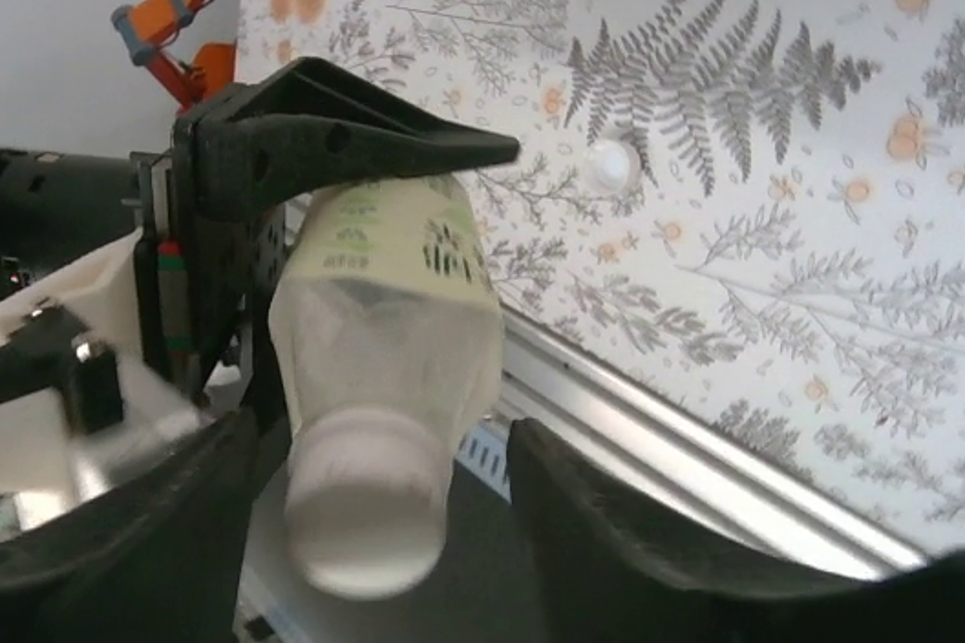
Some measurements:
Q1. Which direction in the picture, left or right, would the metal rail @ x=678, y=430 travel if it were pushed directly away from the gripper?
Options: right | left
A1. right

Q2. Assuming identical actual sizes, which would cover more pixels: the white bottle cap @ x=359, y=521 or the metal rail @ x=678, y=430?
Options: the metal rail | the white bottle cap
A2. the white bottle cap

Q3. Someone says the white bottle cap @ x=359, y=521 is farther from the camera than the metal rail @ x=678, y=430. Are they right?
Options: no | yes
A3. no

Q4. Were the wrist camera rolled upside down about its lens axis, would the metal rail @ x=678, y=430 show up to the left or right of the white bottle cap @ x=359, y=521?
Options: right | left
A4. left

